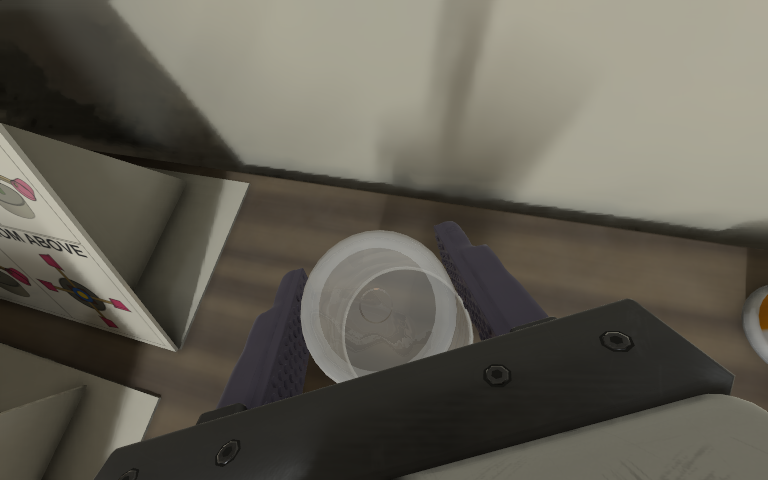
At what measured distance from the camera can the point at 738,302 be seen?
0.866ft

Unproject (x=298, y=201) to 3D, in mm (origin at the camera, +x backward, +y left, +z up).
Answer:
(-361, 96, 43)

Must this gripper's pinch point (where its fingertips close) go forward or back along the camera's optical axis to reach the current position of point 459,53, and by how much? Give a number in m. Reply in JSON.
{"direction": "forward", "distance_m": 0.048}

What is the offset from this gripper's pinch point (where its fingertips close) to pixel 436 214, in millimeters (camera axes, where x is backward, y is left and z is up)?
(-179, -59, 38)

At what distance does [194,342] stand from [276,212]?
0.510 feet

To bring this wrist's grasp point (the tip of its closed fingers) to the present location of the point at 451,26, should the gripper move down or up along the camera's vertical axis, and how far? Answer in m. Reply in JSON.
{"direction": "up", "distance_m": 0.135}

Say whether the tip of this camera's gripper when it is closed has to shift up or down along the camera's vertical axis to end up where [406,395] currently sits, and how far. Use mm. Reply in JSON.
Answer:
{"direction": "down", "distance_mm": 16}

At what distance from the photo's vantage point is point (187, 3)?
8.41 inches

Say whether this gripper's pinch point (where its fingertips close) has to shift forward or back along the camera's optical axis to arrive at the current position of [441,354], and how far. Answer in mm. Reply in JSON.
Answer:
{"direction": "back", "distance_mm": 89}

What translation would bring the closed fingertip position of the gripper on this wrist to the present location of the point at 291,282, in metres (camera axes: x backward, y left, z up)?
(0.013, 0.035, -0.007)

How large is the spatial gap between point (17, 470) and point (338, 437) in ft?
1.353

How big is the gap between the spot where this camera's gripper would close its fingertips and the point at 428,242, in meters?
0.177

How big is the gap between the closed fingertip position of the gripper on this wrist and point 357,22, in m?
0.152

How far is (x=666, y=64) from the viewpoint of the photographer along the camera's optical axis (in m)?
0.176

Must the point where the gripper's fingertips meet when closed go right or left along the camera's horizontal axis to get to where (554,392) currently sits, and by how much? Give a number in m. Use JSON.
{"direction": "right", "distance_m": 0.031}

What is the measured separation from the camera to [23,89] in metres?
0.379

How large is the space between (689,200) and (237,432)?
14.64 inches

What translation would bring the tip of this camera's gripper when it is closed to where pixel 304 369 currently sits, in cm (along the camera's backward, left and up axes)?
(3.6, 2.4, -3.6)

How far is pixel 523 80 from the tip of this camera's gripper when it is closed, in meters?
0.159

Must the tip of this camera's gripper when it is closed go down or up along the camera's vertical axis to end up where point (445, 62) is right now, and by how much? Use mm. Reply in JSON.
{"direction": "up", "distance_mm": 127}
